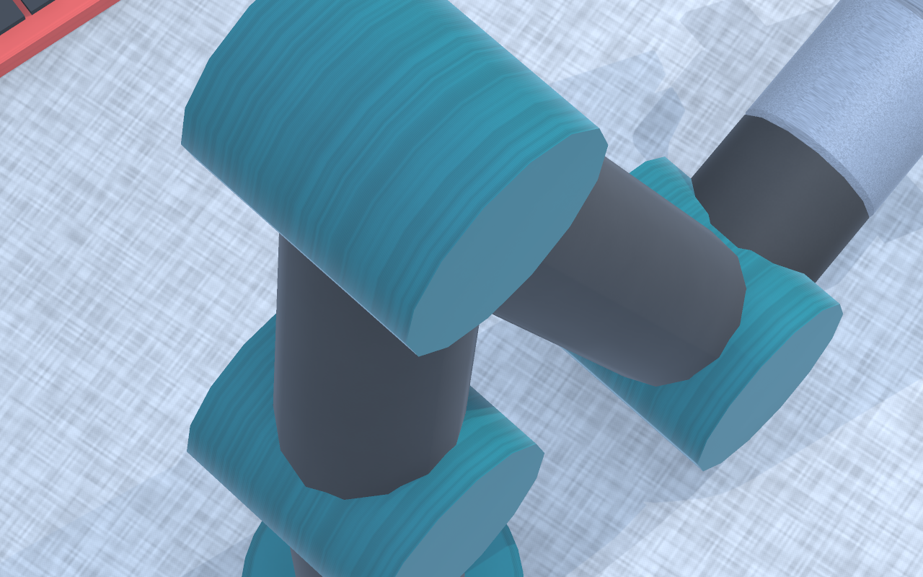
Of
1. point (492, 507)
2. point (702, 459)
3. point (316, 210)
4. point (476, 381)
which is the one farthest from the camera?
point (476, 381)

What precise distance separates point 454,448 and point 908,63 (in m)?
0.269

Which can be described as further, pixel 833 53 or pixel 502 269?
pixel 833 53

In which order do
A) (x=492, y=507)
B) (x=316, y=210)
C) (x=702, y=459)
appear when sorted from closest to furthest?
1. (x=316, y=210)
2. (x=492, y=507)
3. (x=702, y=459)

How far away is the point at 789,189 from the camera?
4.009 ft

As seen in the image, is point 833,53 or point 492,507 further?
point 833,53

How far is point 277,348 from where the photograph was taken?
3.375ft

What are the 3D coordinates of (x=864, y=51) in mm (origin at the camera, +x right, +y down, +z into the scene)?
(145, -85, 1234)

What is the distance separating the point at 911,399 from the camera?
129.5cm

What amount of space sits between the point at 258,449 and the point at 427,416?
0.080m

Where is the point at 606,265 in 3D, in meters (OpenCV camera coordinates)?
(0.044, -0.007, 1.036)

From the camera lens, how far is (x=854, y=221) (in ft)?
4.061

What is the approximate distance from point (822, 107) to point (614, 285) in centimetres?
20.5

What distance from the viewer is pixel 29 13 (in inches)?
53.06

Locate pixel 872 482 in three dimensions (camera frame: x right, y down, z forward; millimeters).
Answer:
(154, 72, 1283)

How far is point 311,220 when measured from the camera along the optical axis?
0.898m

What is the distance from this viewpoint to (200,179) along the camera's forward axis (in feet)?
4.379

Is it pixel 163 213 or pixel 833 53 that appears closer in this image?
pixel 833 53

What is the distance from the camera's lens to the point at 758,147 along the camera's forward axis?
1.230 metres

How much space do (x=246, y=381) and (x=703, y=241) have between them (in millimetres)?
176

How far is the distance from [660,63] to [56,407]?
10.72 inches

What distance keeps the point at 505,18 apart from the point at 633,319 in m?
0.294

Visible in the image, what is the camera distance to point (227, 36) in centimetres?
89.9
